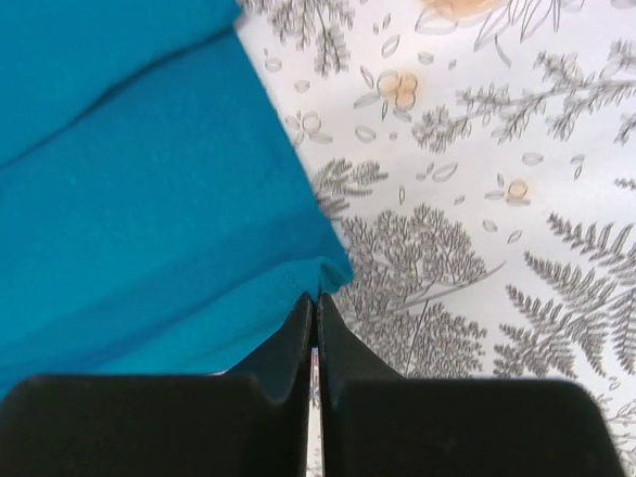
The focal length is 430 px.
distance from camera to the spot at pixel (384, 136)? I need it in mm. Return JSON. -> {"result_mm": 186}
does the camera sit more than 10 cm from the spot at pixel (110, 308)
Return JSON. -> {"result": true}
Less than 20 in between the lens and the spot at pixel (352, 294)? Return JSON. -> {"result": true}
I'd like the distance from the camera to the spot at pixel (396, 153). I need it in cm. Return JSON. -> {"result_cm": 18.7}
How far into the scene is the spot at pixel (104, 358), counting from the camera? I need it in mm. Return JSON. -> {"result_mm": 237}
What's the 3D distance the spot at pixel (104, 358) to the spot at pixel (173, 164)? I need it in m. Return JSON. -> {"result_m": 0.121}
